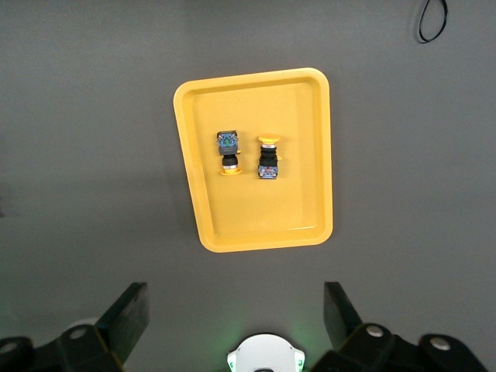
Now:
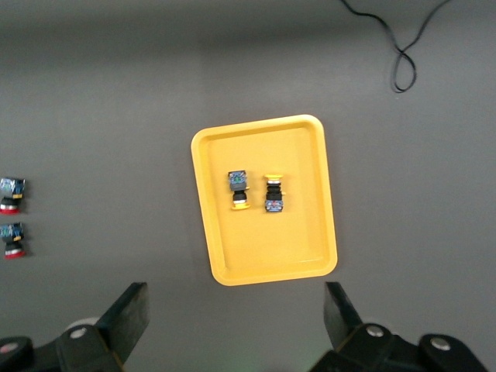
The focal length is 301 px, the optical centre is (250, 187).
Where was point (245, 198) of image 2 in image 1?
[236, 162]
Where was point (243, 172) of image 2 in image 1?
[234, 133]
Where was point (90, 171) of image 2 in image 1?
[56, 127]
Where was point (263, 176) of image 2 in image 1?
[257, 138]
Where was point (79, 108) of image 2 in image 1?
[33, 48]
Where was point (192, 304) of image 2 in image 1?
[180, 269]
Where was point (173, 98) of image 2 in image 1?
[150, 40]
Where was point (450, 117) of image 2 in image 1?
[477, 75]
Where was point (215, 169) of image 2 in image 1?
[201, 128]
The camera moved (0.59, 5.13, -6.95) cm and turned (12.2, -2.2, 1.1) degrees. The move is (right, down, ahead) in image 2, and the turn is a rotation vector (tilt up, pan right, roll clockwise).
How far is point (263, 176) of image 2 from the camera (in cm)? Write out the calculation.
Match in image 1: (257, 138)
Lens distortion: small
With the camera's turn undone = (257, 138) rotated by (-12.2, 2.2, -1.1) degrees = (268, 202)
Shift in y = 202 − 176 = 26 px
Pixels from centre = 202 − 187 = 15 px
Depth = (focal length × move down − pixels from centre × move ahead) / shift = (301 × 5.13 − 15 × (-6.95)) / 26 = (1544.13 − (-104.25)) / 26 = 1648.38 / 26 = 63.4 cm
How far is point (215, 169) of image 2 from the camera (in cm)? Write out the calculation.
Match in image 1: (201, 128)
Lens distortion: small
With the camera's turn undone = (201, 128) rotated by (-12.2, 2.2, -1.1) degrees = (213, 194)
Shift in y = 194 − 169 = 25 px
Pixels from centre = 194 − 187 = 7 px
Depth = (focal length × move down − pixels from centre × move ahead) / shift = (301 × 5.13 − 7 × (-6.95)) / 25 = (1544.13 − (-48.65)) / 25 = 1592.78 / 25 = 63.7 cm
